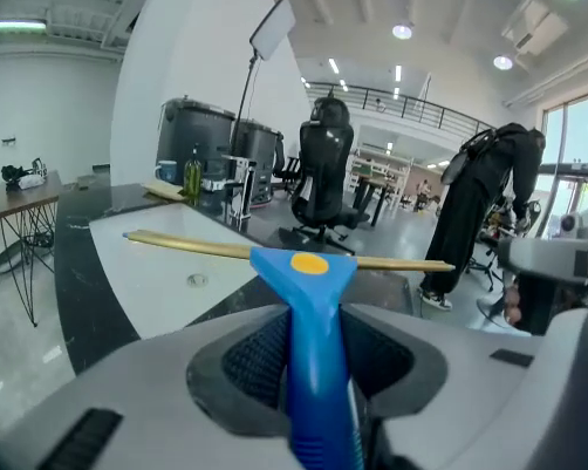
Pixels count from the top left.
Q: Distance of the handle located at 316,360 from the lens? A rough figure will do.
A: Roughly 9 cm.
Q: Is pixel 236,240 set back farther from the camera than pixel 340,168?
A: Nope.
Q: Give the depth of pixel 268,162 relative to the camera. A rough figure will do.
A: Roughly 222 cm.
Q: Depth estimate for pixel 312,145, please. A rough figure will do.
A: Roughly 107 cm.
